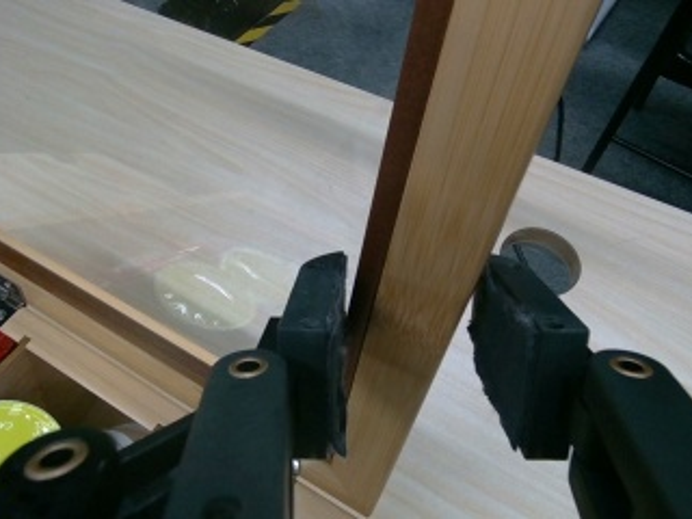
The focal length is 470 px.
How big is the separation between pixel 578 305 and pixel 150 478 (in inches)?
10.40

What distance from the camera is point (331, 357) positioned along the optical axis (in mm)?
72

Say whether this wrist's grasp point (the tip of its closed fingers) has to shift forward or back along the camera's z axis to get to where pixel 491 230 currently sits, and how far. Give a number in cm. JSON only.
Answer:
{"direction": "back", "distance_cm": 4.3}

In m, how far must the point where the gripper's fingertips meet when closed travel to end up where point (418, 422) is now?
0.152

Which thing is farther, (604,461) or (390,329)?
(390,329)

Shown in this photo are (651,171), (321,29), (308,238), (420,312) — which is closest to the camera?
(420,312)

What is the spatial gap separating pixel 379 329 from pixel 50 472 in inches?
2.14

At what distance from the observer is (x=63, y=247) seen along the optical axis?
30.4 centimetres

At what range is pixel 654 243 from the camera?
11.44 inches

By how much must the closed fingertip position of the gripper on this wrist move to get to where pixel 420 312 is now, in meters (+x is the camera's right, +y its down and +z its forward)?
(-0.001, 0.003, -0.029)

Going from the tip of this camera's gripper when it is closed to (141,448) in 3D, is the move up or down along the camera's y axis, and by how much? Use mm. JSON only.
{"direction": "down", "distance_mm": 18}

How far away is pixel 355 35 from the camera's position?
1.412m

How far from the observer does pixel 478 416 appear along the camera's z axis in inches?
9.48

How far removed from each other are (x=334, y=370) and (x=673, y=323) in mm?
270

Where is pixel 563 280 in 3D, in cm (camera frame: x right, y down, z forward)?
(13.5, 1.3, 28.4)

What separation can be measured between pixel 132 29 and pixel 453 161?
0.455 meters

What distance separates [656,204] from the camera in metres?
0.307

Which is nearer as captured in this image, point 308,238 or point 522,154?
point 522,154

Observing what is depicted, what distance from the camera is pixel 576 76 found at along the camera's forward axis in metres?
1.303

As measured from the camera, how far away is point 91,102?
37.4cm

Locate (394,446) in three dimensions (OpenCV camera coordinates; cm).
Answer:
(1.2, 4.6, 11.6)

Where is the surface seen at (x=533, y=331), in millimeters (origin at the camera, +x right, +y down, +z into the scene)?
(28, 11, 68)

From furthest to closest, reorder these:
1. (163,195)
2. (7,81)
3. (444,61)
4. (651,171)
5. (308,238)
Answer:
(651,171), (7,81), (163,195), (308,238), (444,61)

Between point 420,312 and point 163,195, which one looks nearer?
point 420,312

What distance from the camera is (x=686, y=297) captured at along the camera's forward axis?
270 mm

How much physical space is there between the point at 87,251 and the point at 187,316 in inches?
3.30
